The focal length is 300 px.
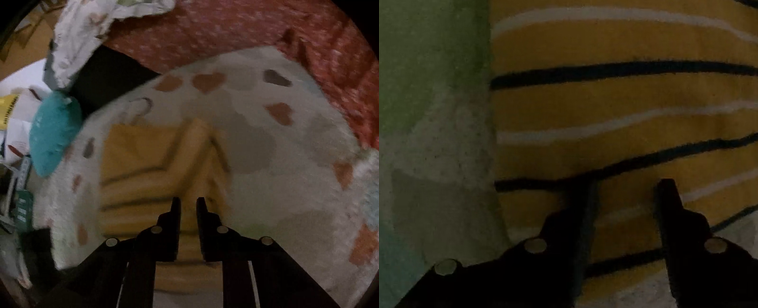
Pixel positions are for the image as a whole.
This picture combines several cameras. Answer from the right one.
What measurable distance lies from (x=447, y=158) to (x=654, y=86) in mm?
98

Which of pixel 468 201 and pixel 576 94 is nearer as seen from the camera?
pixel 576 94

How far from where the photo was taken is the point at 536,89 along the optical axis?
0.354 feet

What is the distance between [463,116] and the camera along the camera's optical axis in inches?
5.33

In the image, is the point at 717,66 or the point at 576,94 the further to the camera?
the point at 717,66

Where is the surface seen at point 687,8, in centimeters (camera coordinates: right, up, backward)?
(5.7, 7.0, -12.7)

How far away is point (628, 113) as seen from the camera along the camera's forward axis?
0.385 ft

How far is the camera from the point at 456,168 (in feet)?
0.44

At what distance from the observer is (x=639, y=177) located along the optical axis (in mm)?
122

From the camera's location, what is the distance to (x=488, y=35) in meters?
0.14

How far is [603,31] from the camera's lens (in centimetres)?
10.9

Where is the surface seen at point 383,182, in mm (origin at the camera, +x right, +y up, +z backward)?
(-85, -16, -119)

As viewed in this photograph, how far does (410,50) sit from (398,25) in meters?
0.02

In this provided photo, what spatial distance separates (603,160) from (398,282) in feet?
0.37

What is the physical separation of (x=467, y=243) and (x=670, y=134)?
0.11 metres

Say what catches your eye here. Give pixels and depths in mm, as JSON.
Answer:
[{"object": "yellow garment", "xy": [639, 35], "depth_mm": 115}]

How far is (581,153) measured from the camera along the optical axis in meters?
0.11
